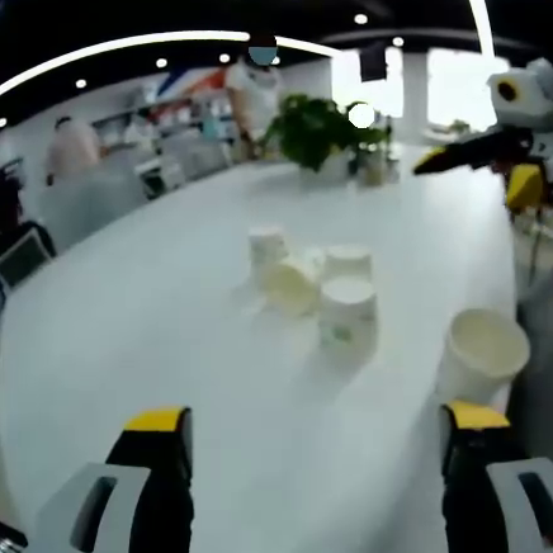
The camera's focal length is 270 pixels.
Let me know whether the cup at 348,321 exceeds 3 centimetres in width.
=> yes
